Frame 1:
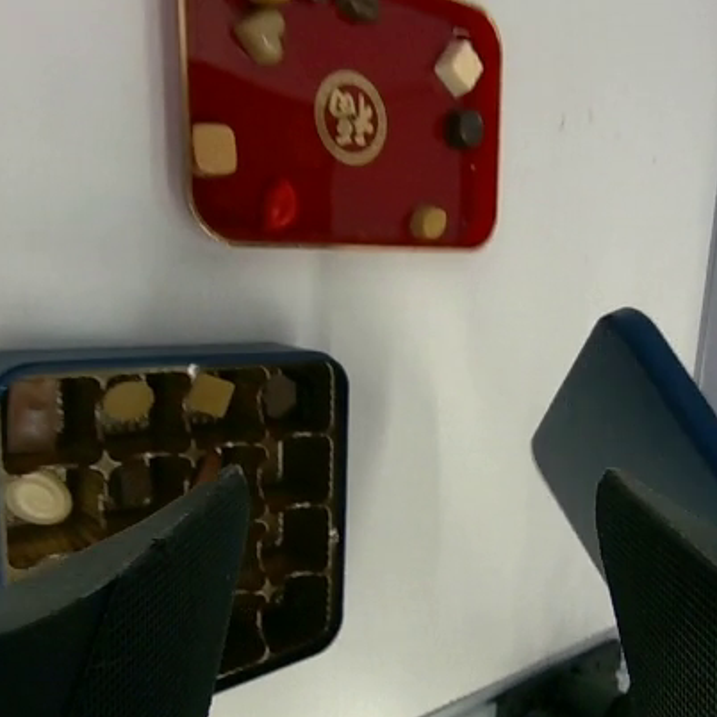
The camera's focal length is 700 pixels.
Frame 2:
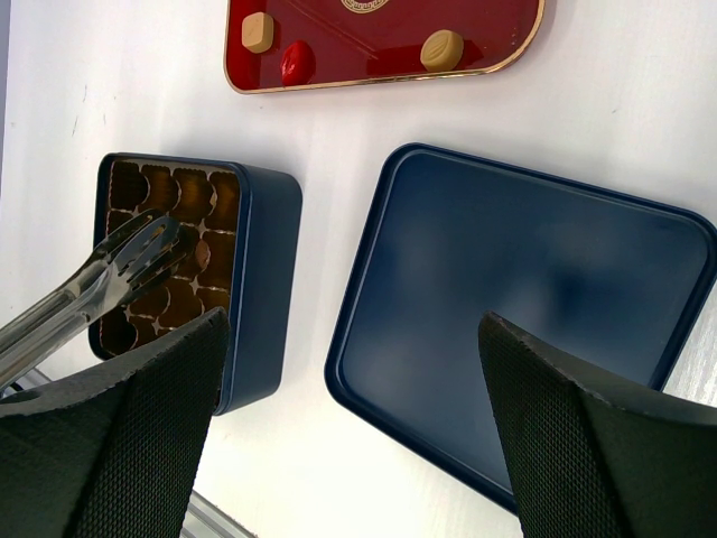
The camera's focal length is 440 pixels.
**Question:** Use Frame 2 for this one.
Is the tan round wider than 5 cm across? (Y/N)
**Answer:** N

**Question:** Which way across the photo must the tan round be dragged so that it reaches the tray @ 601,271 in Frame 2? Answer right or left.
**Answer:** right

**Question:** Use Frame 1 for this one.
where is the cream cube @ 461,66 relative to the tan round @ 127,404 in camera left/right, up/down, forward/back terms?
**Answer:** right 17 cm; up 23 cm; forward 12 cm

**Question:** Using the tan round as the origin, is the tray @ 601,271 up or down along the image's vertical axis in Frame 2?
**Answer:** down

